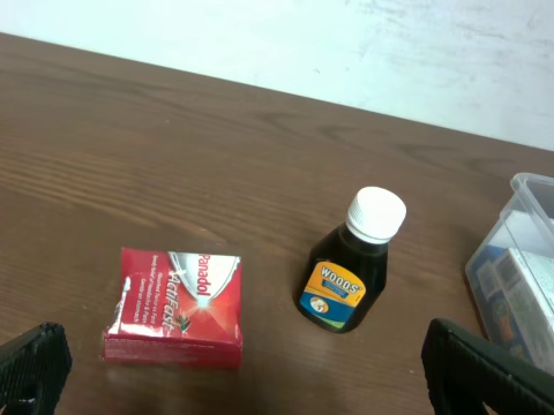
Would the centre of the photo get closer to the red box at <177, 315> if the red box at <177, 315> were nudged slightly leftward?
(1) yes (2) no
Answer:
2
If the gripper is at the image centre, which way, left or right, must it move in the image to reach the red box at <177, 315>?
(1) left (2) right
Answer:
1
